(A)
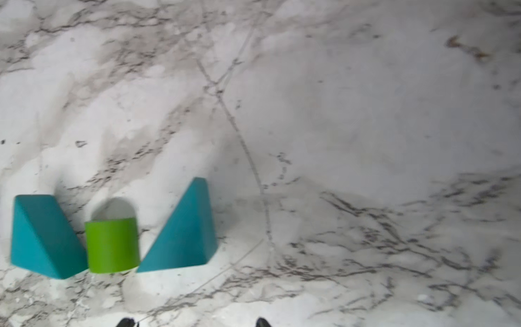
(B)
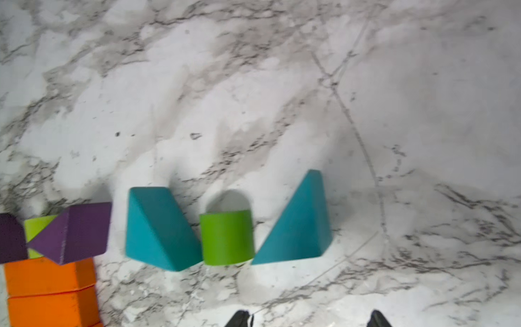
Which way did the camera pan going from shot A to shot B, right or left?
left
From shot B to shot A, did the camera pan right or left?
right
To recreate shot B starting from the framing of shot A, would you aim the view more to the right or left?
left
